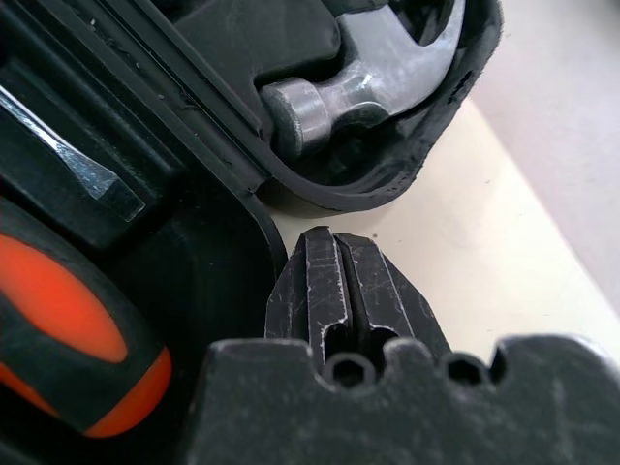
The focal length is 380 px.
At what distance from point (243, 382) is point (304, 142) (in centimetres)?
7.1

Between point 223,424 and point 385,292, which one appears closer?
point 223,424

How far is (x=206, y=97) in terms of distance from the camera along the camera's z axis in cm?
9.2

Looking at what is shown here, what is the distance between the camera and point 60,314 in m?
0.07

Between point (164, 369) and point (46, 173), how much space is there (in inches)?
1.98

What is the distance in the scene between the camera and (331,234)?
95 mm

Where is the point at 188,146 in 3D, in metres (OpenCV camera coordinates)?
(-0.027, -0.019, 0.088)

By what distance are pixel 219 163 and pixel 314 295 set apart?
0.136ft

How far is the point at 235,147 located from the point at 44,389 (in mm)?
64

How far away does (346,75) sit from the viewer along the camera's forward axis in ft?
0.38

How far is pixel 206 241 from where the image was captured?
100 mm

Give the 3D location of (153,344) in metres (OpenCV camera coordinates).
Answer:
(-0.034, 0.026, 0.085)

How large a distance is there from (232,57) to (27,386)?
86mm

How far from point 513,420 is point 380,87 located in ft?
0.33

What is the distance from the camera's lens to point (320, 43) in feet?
0.37

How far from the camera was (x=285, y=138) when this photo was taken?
4.19 inches

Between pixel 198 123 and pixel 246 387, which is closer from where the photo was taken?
pixel 246 387

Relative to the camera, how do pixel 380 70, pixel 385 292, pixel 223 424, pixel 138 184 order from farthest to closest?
pixel 380 70 > pixel 138 184 > pixel 385 292 > pixel 223 424

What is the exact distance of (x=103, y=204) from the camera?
0.287ft

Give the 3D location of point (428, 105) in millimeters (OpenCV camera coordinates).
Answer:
(42, -43, 133)

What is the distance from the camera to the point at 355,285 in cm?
7.2

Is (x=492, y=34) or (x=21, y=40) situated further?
(x=492, y=34)

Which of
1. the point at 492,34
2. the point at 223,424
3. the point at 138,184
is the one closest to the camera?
the point at 223,424
